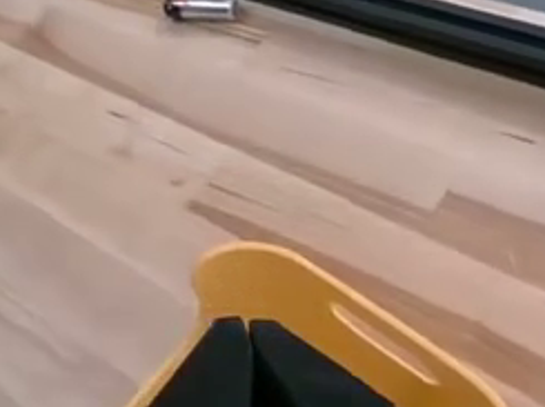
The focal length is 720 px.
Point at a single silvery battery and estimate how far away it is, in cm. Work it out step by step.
Position in the image: (196, 7)
Endpoints: (163, 7), (239, 7)
Apparent size = 239 - 163 = 76 px
Physical size ≈ 5.1 cm
Distance from the camera = focal length · physical size / apparent size = 720 · 5.1 / 76 = 48.3 cm
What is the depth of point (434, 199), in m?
0.35
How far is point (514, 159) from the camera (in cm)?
34.1
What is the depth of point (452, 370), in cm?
22.9
